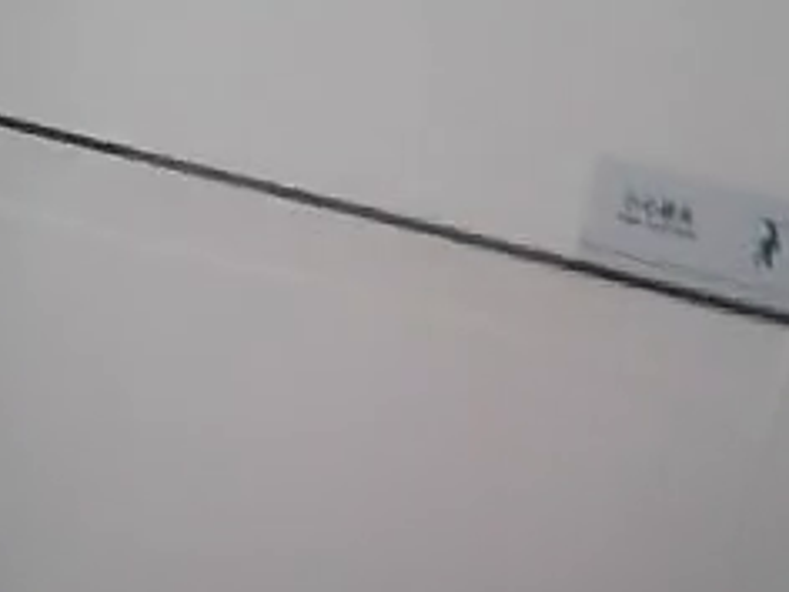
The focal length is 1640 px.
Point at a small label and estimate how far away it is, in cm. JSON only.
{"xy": [690, 225], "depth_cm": 114.3}
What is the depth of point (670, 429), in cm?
115.5
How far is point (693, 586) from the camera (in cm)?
115.9
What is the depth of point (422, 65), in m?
1.16
